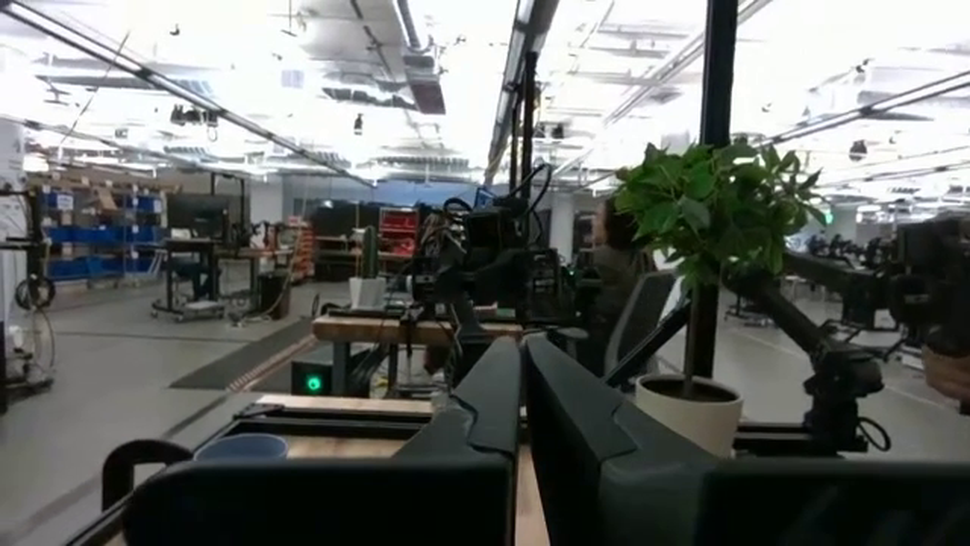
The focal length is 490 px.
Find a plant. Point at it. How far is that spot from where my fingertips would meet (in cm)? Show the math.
Where the fingertips would meet: at (534, 362), depth ≈ 11.0 cm
Plant: at (719, 202), depth ≈ 57.0 cm
Ahead = object depth - fingertip depth = 57.0 - 11.0 = 46.0 cm
Right of the fingertips ≈ 25.9 cm
Down from the fingertips ≈ -10.6 cm
Distance = sqrt(ahead^2 + right^2 + down^2) = sqrt(46.0^2 + 25.9^2 + (-10.6)^2) = 53.8 cm
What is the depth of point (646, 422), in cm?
6.8
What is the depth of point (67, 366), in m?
3.563
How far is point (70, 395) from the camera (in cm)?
306.9
